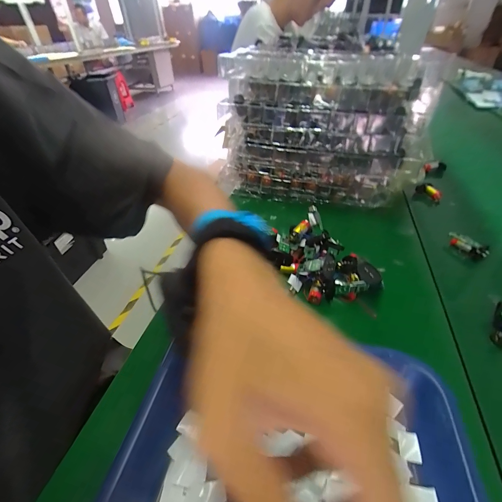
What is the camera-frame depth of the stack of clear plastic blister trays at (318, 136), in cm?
46.5
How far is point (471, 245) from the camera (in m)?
0.410
